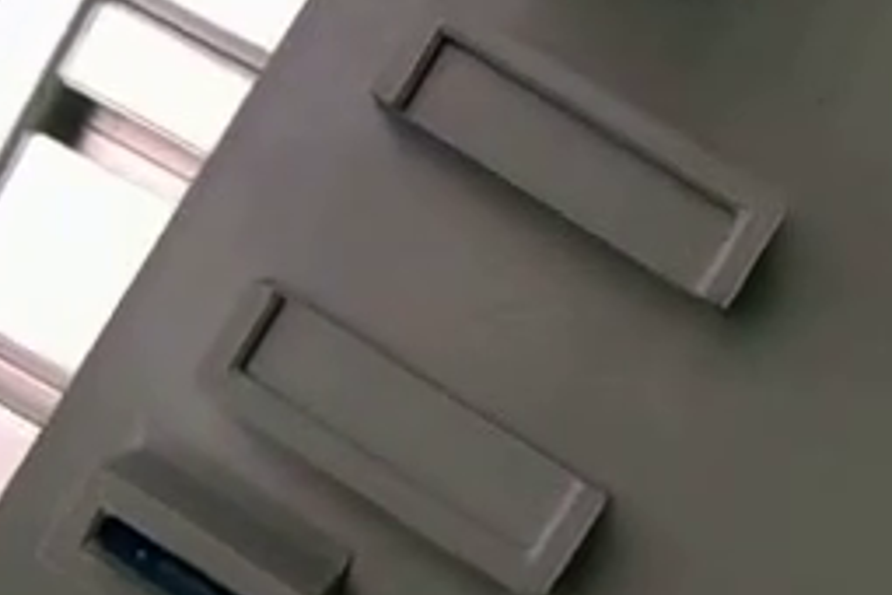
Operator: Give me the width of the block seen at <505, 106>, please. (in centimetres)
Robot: Around 1.8 centimetres across.
